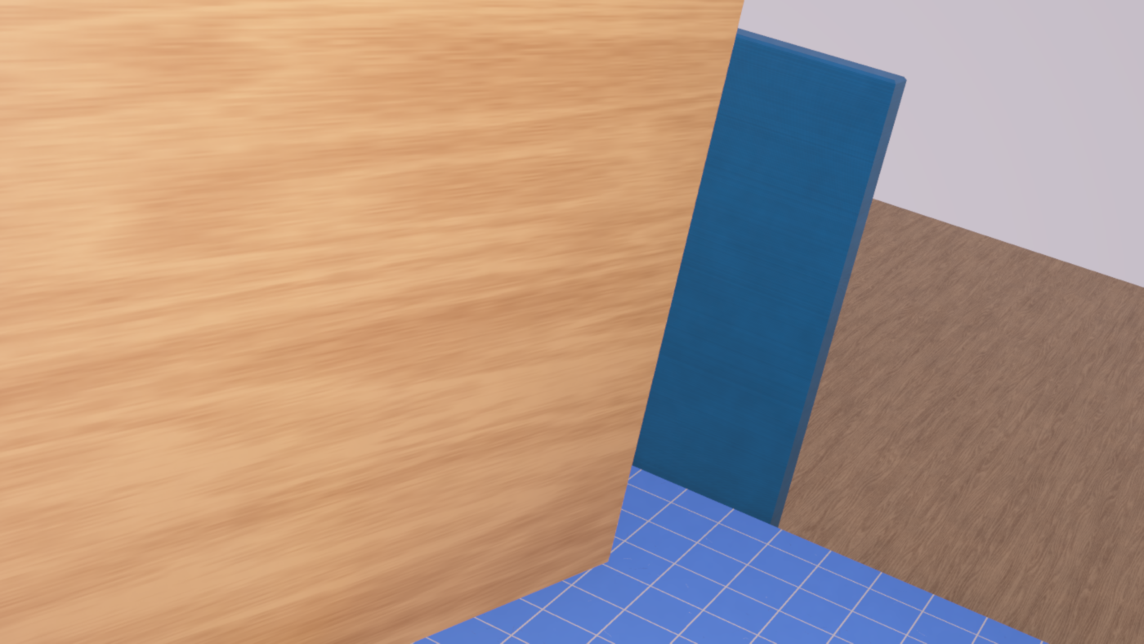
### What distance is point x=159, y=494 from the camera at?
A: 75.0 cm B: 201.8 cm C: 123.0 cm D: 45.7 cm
A: 75.0 cm

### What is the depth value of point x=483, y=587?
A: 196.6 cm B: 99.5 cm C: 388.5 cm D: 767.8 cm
B: 99.5 cm

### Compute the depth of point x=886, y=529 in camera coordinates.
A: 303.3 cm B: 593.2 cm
A: 303.3 cm

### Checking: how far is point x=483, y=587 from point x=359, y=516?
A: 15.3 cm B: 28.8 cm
A: 15.3 cm

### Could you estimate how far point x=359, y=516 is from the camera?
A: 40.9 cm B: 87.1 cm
B: 87.1 cm

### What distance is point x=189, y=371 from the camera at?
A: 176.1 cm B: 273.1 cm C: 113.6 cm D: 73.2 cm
D: 73.2 cm

